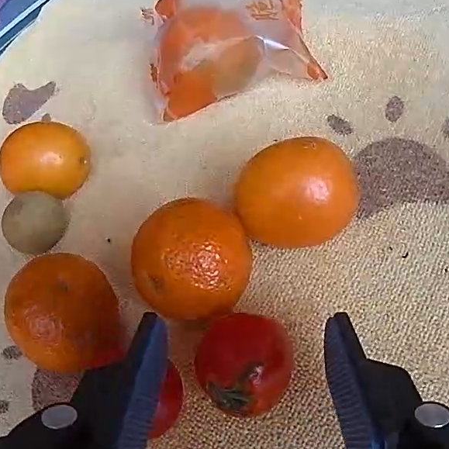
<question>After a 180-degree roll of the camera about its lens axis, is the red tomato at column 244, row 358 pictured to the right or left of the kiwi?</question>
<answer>left</answer>
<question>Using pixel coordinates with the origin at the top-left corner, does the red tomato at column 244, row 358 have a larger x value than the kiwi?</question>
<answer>yes</answer>
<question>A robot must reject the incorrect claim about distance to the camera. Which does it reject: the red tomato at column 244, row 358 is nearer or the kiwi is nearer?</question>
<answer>the kiwi is nearer</answer>
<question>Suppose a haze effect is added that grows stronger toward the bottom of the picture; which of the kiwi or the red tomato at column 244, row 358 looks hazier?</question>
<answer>the red tomato</answer>
